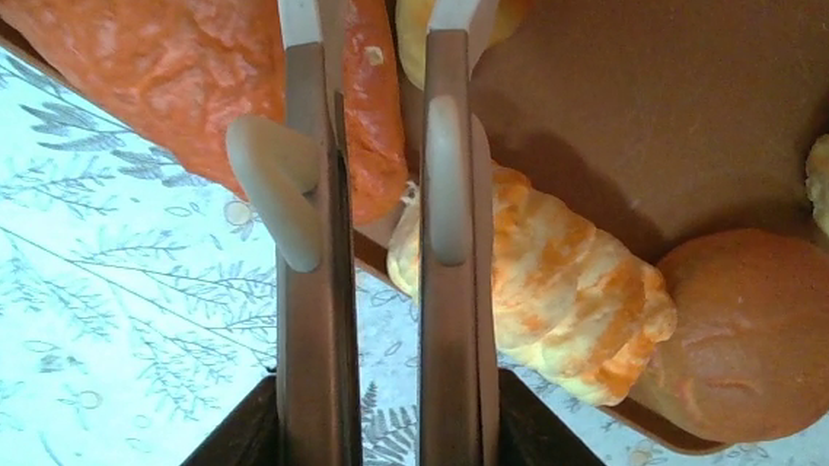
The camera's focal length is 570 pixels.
### Tapping the golden striped pastry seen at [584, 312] on its right side as the camera sees it: will that move the golden striped pastry away from the round bun?
yes

### In photo terms, if a rope tied to the golden striped pastry is pulled rightwards, does the golden striped pastry move away from the centre or toward the centre?
away from the centre

### Is it false that the round bun sits right of the photo's centre?
no

